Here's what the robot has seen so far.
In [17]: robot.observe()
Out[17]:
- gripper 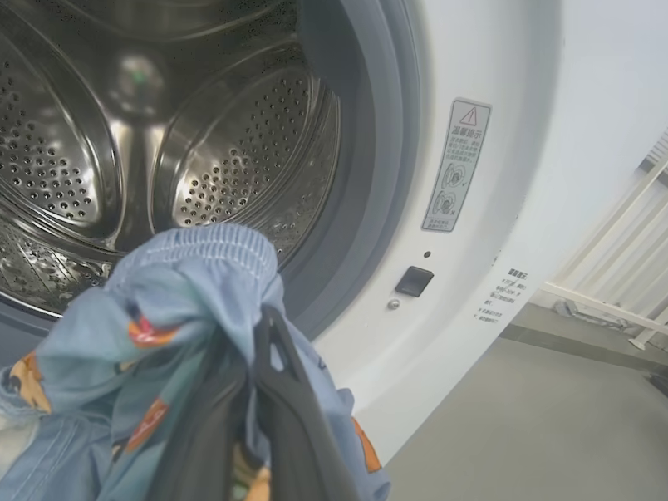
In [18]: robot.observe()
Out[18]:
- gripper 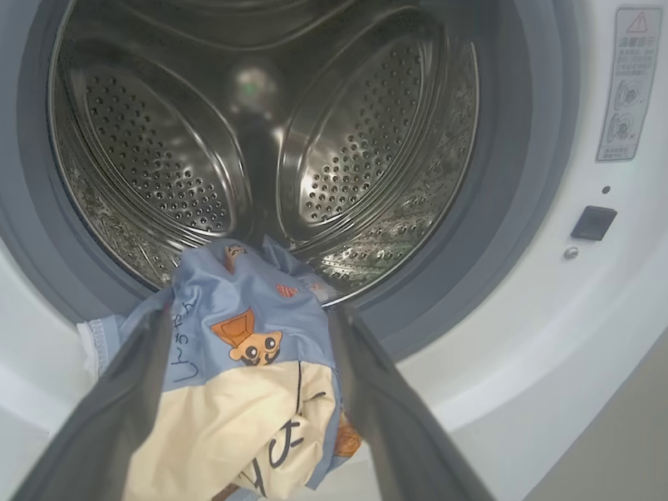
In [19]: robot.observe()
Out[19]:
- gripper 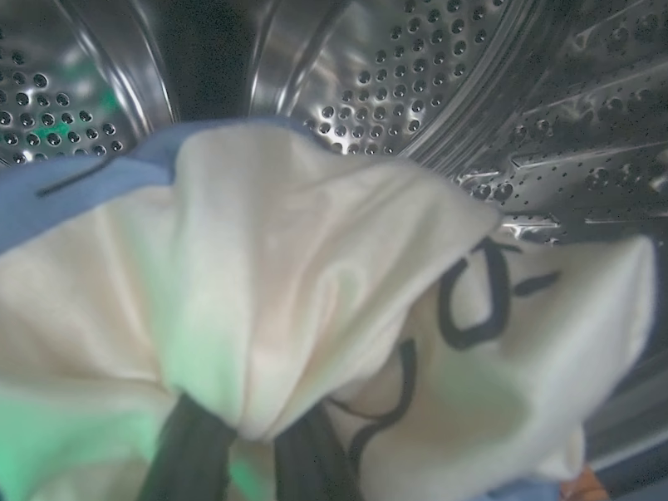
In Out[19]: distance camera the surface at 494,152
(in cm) 30.4
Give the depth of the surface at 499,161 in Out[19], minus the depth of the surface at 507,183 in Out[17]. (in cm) 6.0
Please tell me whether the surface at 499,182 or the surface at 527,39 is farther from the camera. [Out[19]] surface at 499,182
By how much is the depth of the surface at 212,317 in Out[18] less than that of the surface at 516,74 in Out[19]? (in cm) 4.3
